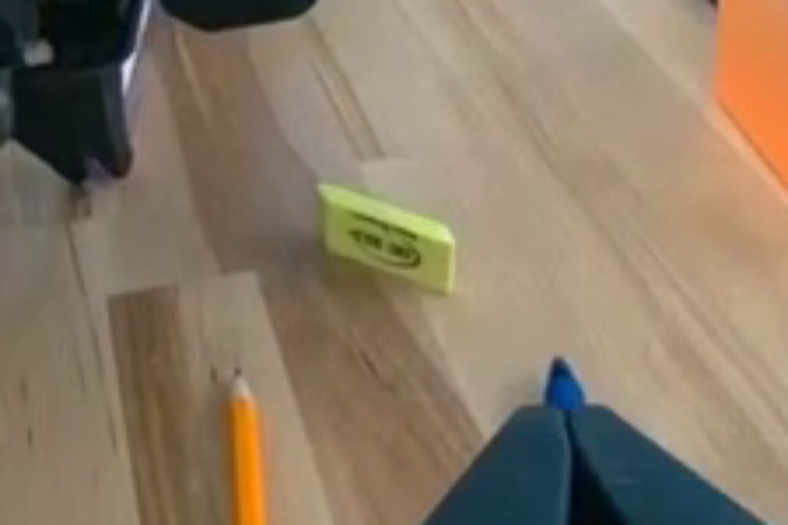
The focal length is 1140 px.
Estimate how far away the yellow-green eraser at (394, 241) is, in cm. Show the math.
Actual span ≈ 4.3 cm
Edges: (324, 216), (453, 262)
Apparent span = sqrt((453 - 324)^2 + (262 - 216)^2) = 137 px
Depth = focal length * actual span / apparent span = 1140 * 4.3 / 137 = 35.8 cm
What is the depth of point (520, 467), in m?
0.089
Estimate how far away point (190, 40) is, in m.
0.453
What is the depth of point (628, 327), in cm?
33.4
